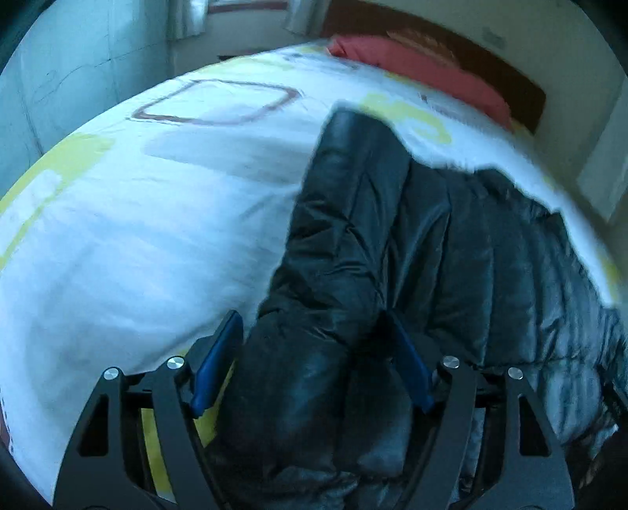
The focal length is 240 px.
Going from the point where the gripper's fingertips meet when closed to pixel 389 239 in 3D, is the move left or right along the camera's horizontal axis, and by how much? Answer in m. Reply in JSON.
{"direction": "right", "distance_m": 0.043}

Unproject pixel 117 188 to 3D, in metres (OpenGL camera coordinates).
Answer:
(-0.178, 0.060, -0.160)

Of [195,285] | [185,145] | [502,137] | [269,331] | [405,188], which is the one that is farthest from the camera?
[502,137]

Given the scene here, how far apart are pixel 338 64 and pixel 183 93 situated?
560 mm

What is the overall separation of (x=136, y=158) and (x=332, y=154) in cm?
20.8

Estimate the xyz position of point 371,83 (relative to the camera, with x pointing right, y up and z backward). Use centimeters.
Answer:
(15.0, 44.2, -50.5)

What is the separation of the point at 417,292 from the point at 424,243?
0.03m

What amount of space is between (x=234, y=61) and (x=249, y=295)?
712 millimetres

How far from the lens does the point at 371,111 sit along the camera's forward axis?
349mm

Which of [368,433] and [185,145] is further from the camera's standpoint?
[185,145]

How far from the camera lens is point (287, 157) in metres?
0.22

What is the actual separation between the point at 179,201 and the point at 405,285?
0.548ft

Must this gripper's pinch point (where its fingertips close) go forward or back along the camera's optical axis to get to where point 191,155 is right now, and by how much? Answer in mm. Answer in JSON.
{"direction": "forward", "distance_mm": 70}

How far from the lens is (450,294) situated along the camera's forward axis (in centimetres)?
12.3

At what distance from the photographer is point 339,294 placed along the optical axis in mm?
103

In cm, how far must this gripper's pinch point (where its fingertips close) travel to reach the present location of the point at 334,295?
3.4

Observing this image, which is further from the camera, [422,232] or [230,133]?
[230,133]

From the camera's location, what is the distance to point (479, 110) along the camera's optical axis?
0.69 m

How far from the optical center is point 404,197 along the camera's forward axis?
0.15 m

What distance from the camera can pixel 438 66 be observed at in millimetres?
686

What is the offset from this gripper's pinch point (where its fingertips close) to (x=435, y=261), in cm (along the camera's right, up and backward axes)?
(7.2, 3.0, -0.1)

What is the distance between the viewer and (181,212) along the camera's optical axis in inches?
6.18

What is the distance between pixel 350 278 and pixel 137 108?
43.2 cm

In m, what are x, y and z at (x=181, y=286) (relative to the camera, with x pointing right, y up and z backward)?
(-0.076, -0.019, -0.125)

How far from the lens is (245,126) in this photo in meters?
0.25

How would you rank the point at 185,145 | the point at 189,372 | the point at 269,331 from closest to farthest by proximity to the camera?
the point at 189,372 < the point at 269,331 < the point at 185,145
